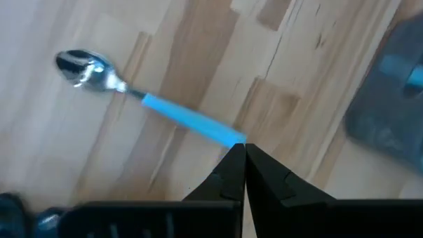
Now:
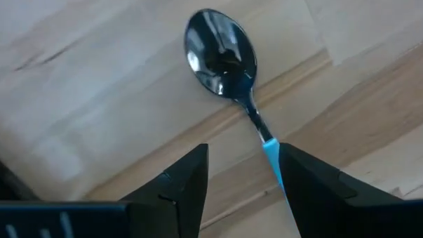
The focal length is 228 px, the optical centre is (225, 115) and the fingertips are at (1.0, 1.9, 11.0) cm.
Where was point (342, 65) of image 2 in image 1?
[158, 31]
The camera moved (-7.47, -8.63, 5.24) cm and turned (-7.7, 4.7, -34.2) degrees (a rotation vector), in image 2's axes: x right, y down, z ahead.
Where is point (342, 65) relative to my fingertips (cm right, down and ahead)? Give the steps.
Match in image 1: (158, 31)
Lens distortion: small
With the camera's turn undone = (158, 31) rotated by (7.7, -4.7, 34.2) degrees = (207, -38)
Shift in x = 207 − 342 = -135 px
Pixels from centre = 207 − 225 = -18 px
Depth = (focal length × move right − pixels from centre × move ahead) / shift = (228 × (-7.47) − (-18) × 5.24) / (-135) = (-1703.16 − (-94.32)) / (-135) = -1608.84 / (-135) = 11.9 cm
Right of the camera = (x − centre x) × depth / focal length = (342 − 225) × 11.9 / 228 = 6.1 cm
Down from the camera = (y − centre y) × depth / focal length = (65 − 115) × 11.9 / 228 = -2.6 cm
From the fingertips = (right, down, depth) − fingertips = (6.1, -2.6, 11.9) − (1.0, 1.9, 11.0) = (5.1, -4.5, 0.9) cm
If I closed now, would that point be between the fingertips? no
